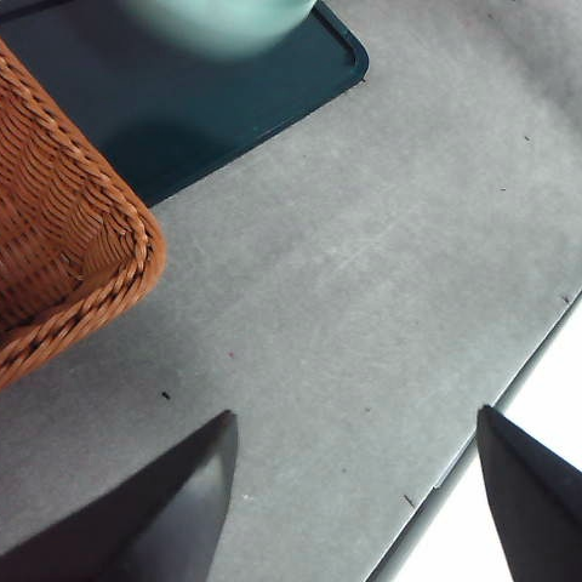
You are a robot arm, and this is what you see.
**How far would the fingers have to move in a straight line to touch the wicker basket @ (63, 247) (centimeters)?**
24.9

